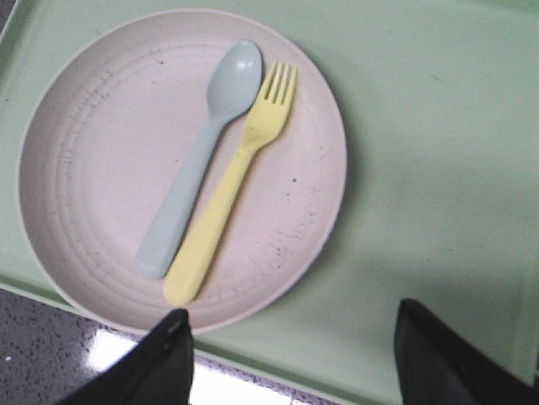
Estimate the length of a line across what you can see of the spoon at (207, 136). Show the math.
Actual span: about 15.7 cm
Opposite edges: (140, 273), (254, 44)
Apparent span = sqrt((254 - 140)^2 + (273 - 44)^2) = 256 px
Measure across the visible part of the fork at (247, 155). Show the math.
Actual span: about 16.0 cm
Opposite edges: (173, 304), (292, 67)
Apparent span = sqrt((292 - 173)^2 + (304 - 67)^2) = 265 px
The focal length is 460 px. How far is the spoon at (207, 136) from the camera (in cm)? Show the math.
Distance from the camera = focal length * actual span / apparent span = 460 * 15.7 / 256 = 28.2 cm
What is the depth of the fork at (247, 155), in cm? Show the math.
Distance from the camera = focal length * actual span / apparent span = 460 * 16.0 / 265 = 27.8 cm
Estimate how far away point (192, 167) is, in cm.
28.6
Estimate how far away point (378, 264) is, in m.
0.271
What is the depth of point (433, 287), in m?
0.265
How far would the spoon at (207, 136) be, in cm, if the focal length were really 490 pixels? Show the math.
Distance from the camera = focal length * actual span / apparent span = 490 * 15.7 / 256 = 30.1 cm
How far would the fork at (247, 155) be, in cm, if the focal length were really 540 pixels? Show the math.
Distance from the camera = focal length * actual span / apparent span = 540 * 16.0 / 265 = 32.6 cm
